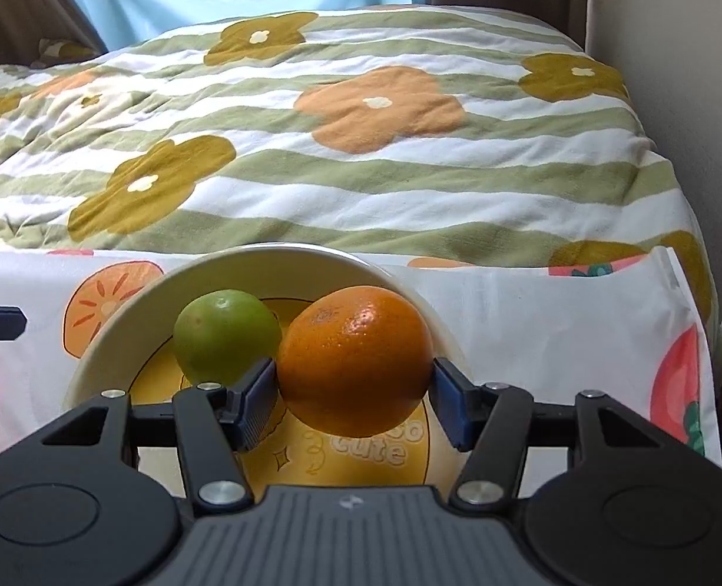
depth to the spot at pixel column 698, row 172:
65.2 cm
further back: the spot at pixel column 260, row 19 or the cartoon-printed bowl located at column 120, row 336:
the spot at pixel column 260, row 19
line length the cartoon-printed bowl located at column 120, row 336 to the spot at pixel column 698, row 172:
94.8 cm
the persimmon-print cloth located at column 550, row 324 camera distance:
23.1 cm
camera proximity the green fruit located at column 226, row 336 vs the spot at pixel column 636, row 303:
the green fruit located at column 226, row 336
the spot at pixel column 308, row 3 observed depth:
121.7 cm
